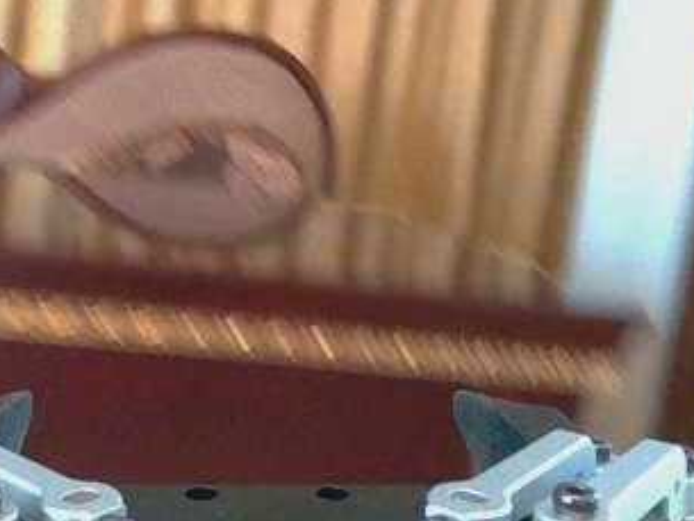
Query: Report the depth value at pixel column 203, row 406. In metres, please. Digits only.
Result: 0.441
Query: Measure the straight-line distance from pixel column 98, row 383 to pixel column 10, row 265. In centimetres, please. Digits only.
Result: 7.2
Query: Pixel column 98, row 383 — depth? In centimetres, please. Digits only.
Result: 42.3
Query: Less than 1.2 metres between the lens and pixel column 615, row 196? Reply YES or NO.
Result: NO
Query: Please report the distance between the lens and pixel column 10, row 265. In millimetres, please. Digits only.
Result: 398
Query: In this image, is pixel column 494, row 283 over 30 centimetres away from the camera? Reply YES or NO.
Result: YES
